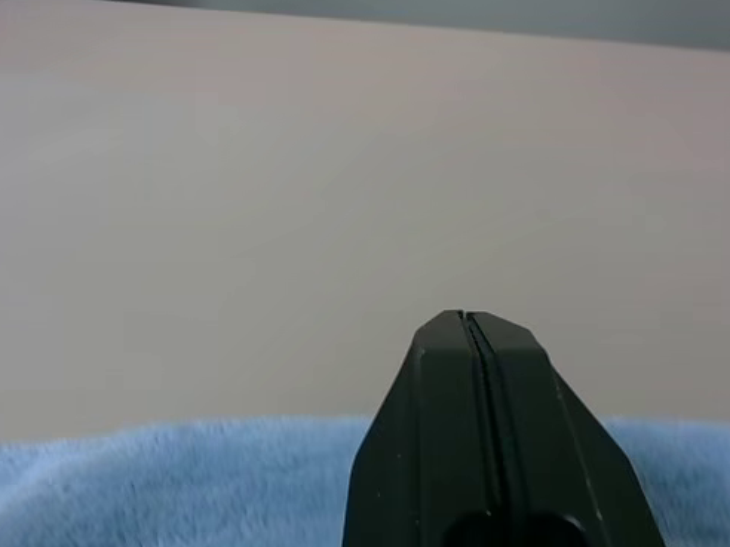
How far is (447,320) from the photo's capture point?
8.8 cm

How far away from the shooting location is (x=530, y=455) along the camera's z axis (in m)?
0.06

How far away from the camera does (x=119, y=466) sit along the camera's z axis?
111mm

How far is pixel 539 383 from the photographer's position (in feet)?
0.23

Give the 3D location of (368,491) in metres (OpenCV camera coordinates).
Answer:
(0.000, 0.023, 0.063)

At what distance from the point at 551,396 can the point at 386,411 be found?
0.065 ft

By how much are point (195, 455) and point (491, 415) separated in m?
0.07

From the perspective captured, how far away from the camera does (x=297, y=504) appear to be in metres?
0.10

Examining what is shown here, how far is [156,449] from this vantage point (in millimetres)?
114

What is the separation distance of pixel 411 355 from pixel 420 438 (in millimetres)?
15

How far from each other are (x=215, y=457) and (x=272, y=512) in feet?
0.06

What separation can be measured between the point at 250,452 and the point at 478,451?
2.40 inches

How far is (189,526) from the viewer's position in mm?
102

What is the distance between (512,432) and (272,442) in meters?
0.06

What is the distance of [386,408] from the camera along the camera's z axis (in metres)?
0.07

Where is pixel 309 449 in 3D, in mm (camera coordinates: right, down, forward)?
(-10, 33, 110)

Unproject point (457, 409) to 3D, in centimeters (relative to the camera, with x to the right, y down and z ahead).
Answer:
(1.1, 1.6, 6.7)

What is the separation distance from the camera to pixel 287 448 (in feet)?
0.36
